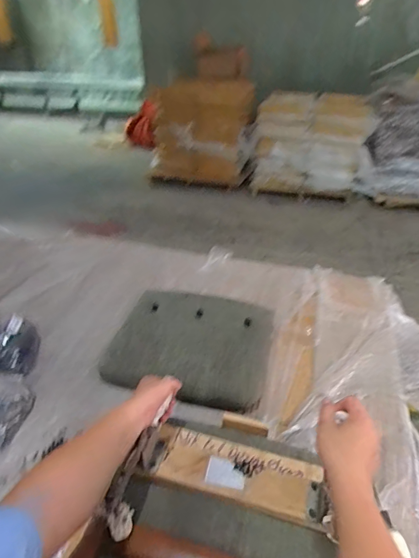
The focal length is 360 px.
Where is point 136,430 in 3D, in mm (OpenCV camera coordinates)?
(-119, 246, 593)

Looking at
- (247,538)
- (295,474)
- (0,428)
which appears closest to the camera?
(247,538)

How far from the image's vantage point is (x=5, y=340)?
1.014m

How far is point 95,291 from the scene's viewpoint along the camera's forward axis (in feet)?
4.470

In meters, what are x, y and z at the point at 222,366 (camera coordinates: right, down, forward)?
(0.034, 0.226, 0.945)

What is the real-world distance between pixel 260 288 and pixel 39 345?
0.771 m

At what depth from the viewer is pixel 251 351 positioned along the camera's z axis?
101.2cm

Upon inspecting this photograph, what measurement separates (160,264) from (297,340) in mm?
636

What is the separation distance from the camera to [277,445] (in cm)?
76.3

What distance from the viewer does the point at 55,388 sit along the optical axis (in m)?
1.024

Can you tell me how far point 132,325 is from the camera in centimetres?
116.1

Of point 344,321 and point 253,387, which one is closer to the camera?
point 253,387

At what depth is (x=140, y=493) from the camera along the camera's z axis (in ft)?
2.167

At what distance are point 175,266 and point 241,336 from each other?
0.451 m

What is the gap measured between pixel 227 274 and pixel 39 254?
2.635 feet

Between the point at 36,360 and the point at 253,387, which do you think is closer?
the point at 253,387

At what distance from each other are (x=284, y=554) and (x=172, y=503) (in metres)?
0.204

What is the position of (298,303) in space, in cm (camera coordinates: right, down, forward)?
(30.9, 8.3, 126.2)

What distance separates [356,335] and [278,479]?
1.956ft

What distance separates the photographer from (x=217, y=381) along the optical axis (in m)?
0.910

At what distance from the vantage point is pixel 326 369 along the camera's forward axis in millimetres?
1018

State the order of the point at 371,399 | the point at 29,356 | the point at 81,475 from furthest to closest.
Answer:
the point at 29,356, the point at 371,399, the point at 81,475

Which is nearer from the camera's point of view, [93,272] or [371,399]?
[371,399]
